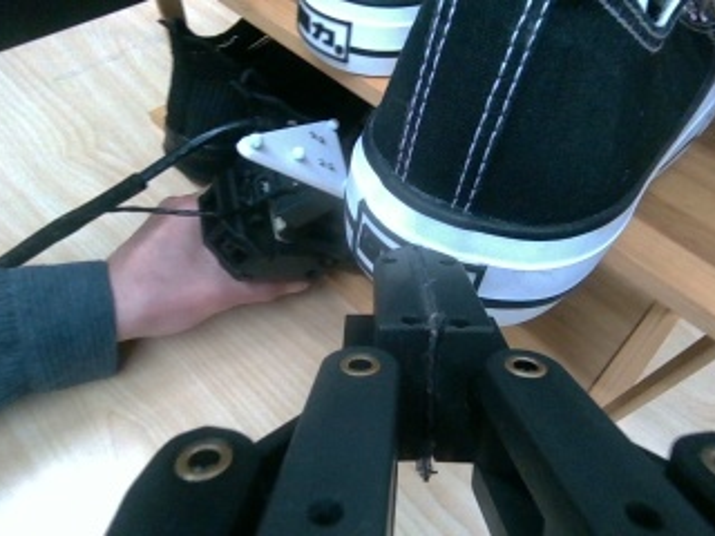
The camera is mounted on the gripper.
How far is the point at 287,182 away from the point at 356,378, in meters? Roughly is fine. 0.21 m
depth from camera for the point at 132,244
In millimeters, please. 293 mm
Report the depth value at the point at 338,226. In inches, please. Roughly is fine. 12 in
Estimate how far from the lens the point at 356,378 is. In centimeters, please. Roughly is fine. 7 cm
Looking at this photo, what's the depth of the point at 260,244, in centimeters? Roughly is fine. 27 cm
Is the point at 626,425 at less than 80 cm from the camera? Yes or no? yes
